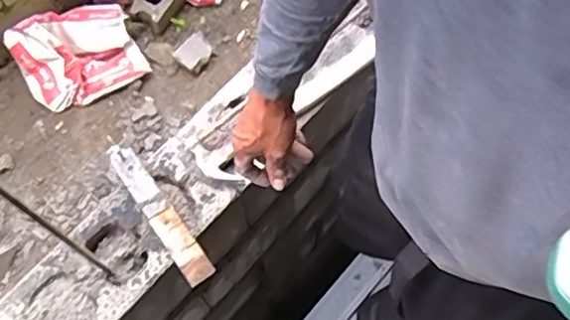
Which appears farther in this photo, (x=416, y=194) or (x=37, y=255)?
(x=37, y=255)

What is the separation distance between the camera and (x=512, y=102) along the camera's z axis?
1.101 feet

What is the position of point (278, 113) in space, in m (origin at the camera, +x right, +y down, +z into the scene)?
(-0.007, -0.053, 0.691)

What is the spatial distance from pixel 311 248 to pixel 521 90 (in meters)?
1.60

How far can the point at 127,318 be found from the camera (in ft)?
3.01

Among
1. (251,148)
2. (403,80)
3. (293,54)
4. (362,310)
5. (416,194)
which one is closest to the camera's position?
(403,80)

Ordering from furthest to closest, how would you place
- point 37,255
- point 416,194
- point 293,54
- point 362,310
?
point 37,255, point 362,310, point 293,54, point 416,194

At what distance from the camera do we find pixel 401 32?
0.40 meters

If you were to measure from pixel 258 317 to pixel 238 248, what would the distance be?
742mm

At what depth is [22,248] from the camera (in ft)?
8.24

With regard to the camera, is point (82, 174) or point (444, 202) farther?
point (82, 174)

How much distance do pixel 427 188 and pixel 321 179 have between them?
90.8 centimetres

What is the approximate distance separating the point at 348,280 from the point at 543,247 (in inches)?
43.30

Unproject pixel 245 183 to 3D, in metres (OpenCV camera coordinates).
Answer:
(-0.064, 0.038, 0.977)

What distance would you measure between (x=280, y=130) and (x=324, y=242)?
129.6cm

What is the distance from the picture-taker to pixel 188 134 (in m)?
1.02

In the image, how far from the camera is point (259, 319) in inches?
73.48

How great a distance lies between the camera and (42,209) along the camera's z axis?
259.3cm

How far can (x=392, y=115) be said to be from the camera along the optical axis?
482 mm

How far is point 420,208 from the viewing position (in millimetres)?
509

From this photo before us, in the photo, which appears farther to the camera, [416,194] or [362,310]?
[362,310]

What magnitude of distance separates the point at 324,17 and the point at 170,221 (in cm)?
48.4

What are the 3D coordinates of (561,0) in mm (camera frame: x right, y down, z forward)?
(123, -71, 265)
